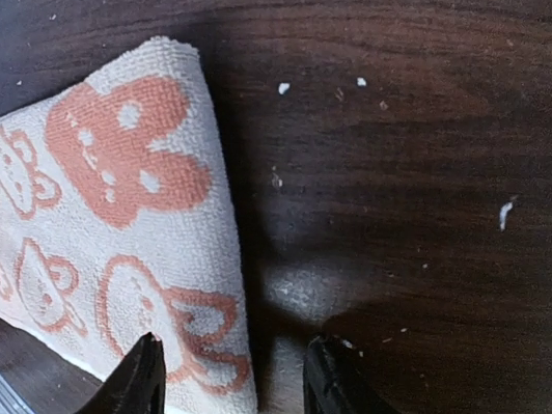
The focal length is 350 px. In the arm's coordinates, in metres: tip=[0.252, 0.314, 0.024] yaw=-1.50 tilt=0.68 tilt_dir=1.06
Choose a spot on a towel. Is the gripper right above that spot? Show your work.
Towel: pixel (108, 231)
Going straight down, the gripper lands at: (240, 344)
Error right in the picture ≈ -0.053 m
Error up in the picture ≈ 0.029 m
Picture right, in the arm's axes = (cos(yaw), sin(yaw)) = (cos(-1.50), sin(-1.50)) = (0.071, -0.997)
Picture up, in the arm's axes = (-sin(yaw), cos(yaw)) = (0.997, 0.071)
Move = error right · picture right + error up · picture up = -0.053 · (0.071, -0.997) + 0.029 · (0.997, 0.071) = (0.025, 0.055) m
Goal = tip + move = (0.252, 0.314) + (0.025, 0.055) = (0.277, 0.369) m
Length of the move = √(0.025² + 0.055²) = 0.060 m
Lined up (within 0.02 m)? 0.060 ≥ 0.02, so no
